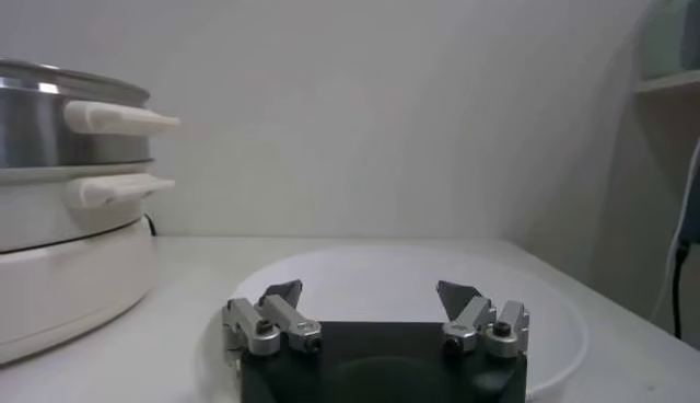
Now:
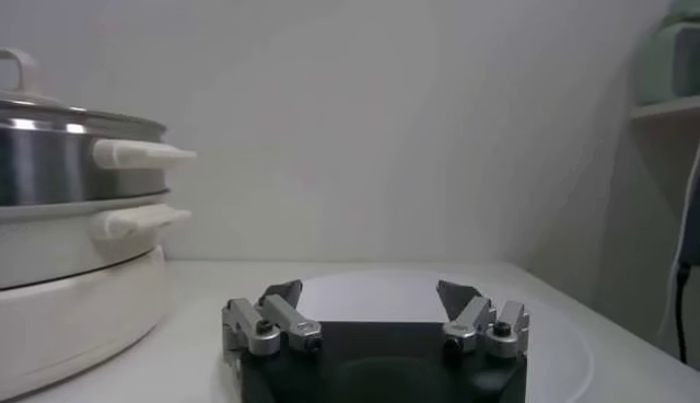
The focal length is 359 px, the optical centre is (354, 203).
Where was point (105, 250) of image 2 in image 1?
[82, 219]
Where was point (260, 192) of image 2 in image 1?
[252, 166]
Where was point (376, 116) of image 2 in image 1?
[372, 89]
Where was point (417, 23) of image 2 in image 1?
out of view
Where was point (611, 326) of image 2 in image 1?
[607, 303]
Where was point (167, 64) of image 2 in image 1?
[154, 31]
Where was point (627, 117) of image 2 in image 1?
[631, 92]
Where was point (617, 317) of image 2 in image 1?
[612, 295]
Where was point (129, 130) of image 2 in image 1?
[106, 93]
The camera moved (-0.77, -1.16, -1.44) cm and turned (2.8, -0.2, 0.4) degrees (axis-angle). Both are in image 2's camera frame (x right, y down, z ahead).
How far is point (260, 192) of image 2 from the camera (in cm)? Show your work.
Match in image 1: (252, 166)
Lens distortion: small
Without the rotation = (252, 166) rotated by (-2.8, 0.2, -0.4) degrees = (254, 184)
Disparity in y = 184 - 192 = -8 px, too small to triangulate
Depth by eye ≈ 66.6 cm
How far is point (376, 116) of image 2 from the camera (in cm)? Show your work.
Match in image 1: (372, 89)
Lens distortion: small
Without the rotation = (372, 89) rotated by (-2.8, 0.2, -0.4) degrees = (372, 108)
Disparity in y = 108 - 116 = -8 px, too small to triangulate
Depth by eye ≈ 66.3 cm
